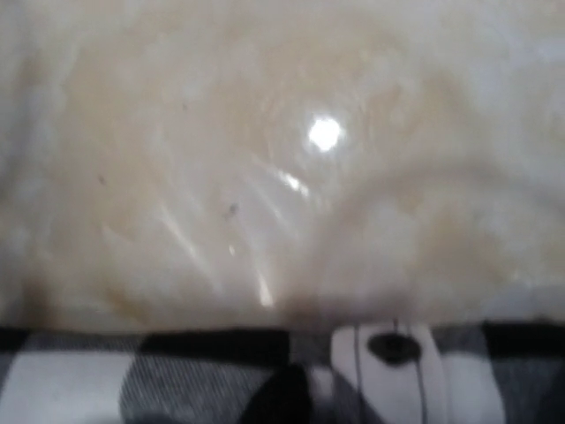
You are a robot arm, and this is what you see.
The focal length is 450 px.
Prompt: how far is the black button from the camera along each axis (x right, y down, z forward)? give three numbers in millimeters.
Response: (27, 32, 101)

